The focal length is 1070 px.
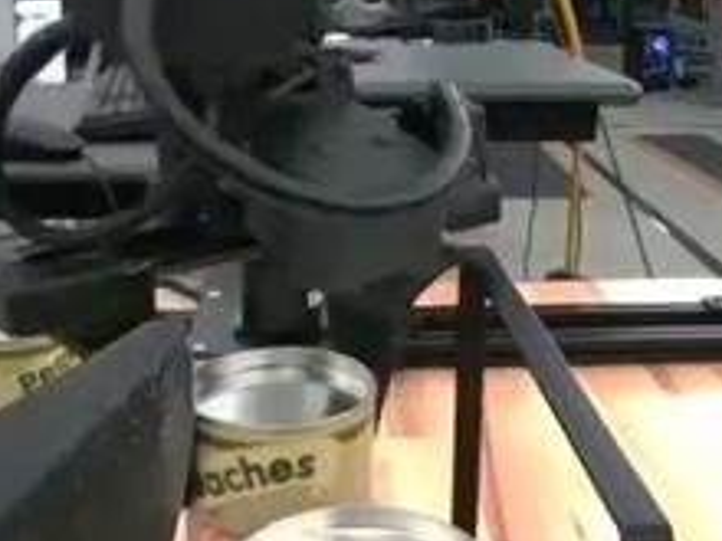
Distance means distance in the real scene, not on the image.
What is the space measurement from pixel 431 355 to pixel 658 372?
15.8 cm

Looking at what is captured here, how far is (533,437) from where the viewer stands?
0.653m

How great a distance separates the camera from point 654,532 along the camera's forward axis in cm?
21.2

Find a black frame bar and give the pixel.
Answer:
(595, 440)

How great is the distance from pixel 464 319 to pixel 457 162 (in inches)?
4.52

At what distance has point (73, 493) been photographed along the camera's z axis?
3.04 inches

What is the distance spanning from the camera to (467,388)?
42.8 centimetres

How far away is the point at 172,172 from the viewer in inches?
13.10

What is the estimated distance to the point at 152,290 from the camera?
322 millimetres

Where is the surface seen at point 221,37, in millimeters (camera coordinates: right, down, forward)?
(-35, -58, 263)

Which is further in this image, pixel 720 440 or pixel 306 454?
pixel 720 440

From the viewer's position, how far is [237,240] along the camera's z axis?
0.331 metres

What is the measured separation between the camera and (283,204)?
0.290 metres

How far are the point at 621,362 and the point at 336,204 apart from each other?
0.510 m

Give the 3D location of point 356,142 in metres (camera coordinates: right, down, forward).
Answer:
(-0.001, -0.038, 0.313)

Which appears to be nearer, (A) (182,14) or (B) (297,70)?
(A) (182,14)
